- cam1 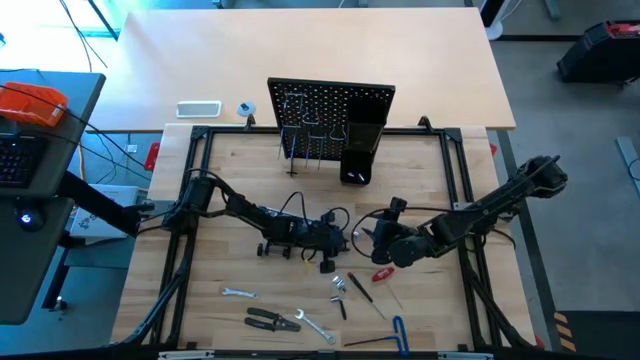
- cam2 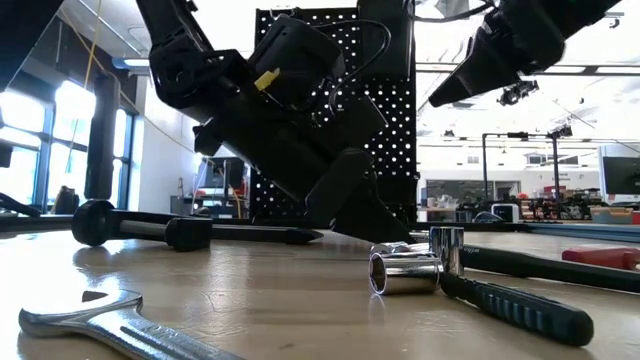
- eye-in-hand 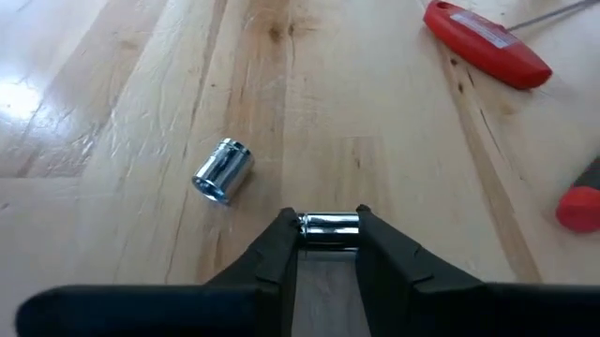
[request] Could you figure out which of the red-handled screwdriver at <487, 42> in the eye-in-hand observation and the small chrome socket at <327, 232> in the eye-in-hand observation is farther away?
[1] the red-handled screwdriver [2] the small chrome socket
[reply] [1]
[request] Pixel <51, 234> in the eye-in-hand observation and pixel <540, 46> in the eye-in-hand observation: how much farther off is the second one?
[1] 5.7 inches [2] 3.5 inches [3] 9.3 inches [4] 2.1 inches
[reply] [4]
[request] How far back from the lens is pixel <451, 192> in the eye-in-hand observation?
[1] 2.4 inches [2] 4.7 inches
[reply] [2]
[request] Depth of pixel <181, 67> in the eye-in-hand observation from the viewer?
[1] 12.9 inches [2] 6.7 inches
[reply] [2]
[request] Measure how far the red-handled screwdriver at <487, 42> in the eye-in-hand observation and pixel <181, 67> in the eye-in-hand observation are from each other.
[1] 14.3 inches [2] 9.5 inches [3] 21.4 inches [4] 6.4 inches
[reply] [4]
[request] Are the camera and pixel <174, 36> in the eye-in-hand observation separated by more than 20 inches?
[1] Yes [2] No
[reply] [2]
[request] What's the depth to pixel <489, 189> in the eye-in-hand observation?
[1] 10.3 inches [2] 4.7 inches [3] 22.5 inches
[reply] [2]
